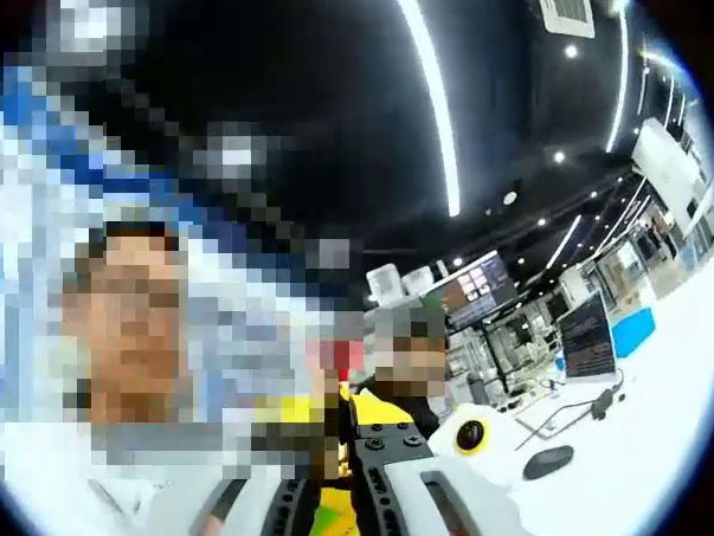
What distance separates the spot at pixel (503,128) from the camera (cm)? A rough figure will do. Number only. 232
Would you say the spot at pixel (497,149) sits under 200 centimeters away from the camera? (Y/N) N
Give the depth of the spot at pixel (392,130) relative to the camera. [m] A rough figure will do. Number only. 2.17
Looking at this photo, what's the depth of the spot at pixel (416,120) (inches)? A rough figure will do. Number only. 83
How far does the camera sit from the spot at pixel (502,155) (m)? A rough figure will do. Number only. 2.67
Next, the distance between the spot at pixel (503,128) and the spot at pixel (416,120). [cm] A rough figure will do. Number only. 126
